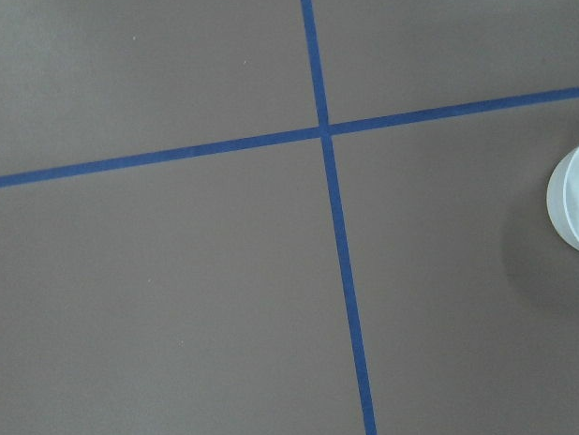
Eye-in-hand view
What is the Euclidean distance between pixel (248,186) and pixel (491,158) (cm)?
I get 21.9 cm.
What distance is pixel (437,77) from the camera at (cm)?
39.4 cm, roughly.
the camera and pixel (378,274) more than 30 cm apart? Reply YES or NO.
YES
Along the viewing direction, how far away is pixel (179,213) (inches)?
I'd say 15.6 in.
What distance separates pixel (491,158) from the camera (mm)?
I'd say 390 mm.
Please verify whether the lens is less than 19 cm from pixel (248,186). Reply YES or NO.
NO
